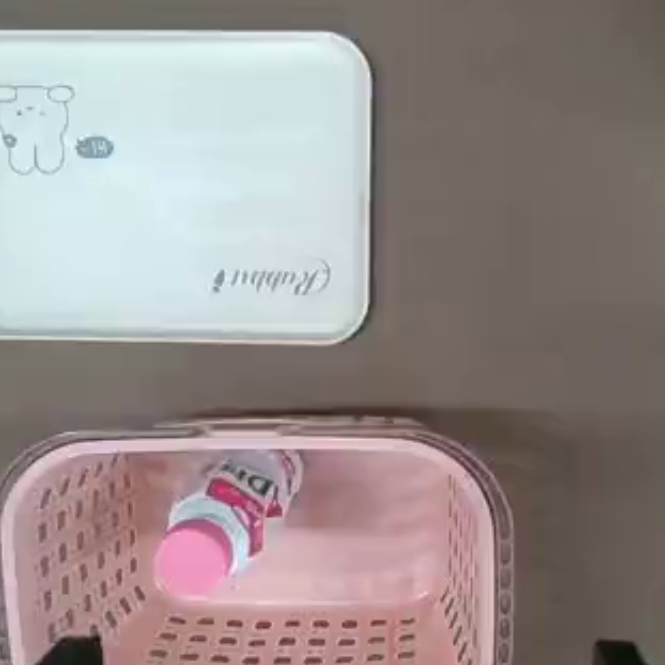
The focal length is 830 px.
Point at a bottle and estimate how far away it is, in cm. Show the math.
Location: (219, 522)
Edges: (187, 493), (264, 546)
Span in the image = √((264 − 187)² + (546 − 493)²) = 93 px
Actual span ≈ 5.5 cm
Depth = focal length × actual span / span in the image = 830 × 5.5 / 93 = 49.1 cm
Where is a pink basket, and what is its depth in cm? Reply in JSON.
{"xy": [362, 640], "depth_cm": 61.6}
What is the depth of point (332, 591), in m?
0.650
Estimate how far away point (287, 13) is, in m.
0.588
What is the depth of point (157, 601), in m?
0.639
